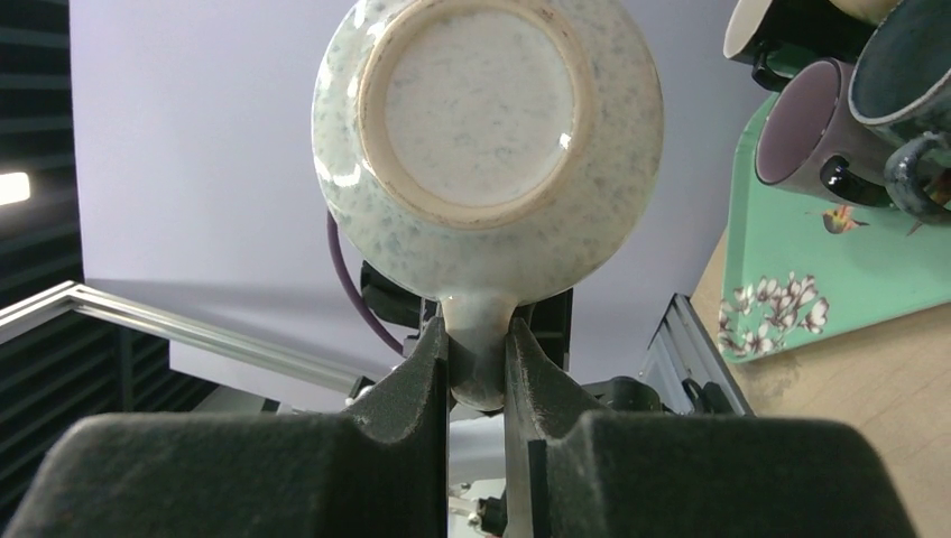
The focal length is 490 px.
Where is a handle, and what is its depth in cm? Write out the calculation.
Location: (903, 179)
Edges: (917, 137), (917, 219)
Size in pixels = 219 - 137 = 82 px
Physical size ≈ 4.1 cm
Distance = focal length · physical size / size in pixels = 490 · 4.1 / 82 = 24.5 cm
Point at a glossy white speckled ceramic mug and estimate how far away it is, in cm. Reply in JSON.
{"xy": [490, 107], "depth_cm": 11.3}
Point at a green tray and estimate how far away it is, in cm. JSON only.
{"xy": [837, 268], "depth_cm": 38.2}
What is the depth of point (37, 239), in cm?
202.3
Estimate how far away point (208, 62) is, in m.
0.641
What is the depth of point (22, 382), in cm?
228.7
